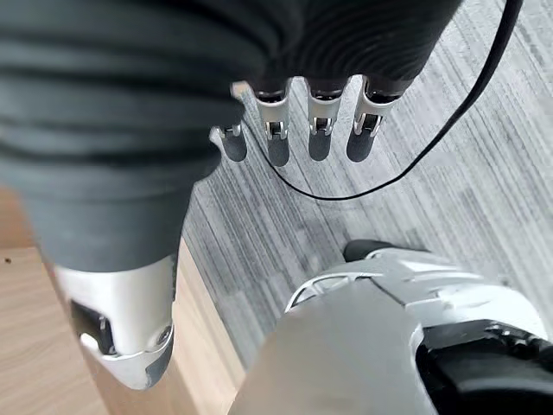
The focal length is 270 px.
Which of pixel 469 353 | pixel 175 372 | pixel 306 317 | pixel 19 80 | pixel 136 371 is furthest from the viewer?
pixel 175 372

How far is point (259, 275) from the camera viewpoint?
2.153ft

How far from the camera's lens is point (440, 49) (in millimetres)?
547

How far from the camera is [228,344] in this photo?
65.8cm

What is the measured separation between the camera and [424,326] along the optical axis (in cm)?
15.0

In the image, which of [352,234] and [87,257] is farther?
[352,234]

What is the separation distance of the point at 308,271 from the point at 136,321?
58.2 cm

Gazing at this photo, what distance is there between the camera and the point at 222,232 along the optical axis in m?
0.675

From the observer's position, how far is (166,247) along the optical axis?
0.211ft

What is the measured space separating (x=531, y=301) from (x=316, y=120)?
25.14 inches

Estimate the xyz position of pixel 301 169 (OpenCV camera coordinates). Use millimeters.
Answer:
(89, -116, 622)

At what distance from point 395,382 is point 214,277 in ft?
1.994

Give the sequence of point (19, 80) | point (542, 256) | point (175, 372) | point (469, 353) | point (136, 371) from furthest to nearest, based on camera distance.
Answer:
point (175, 372) → point (542, 256) → point (469, 353) → point (136, 371) → point (19, 80)

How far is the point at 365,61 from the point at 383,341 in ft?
0.400

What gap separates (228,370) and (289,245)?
0.316 m

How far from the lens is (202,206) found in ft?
2.247

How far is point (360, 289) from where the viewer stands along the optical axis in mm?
191

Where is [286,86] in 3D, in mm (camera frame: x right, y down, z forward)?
(12, -70, 143)

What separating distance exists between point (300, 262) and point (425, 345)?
49.0 cm

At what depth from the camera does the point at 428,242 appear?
56.3 centimetres

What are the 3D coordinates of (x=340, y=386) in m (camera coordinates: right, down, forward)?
(0.033, 0.072, 0.117)

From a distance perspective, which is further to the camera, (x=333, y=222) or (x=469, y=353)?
(x=333, y=222)

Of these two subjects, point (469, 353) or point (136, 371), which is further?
point (469, 353)
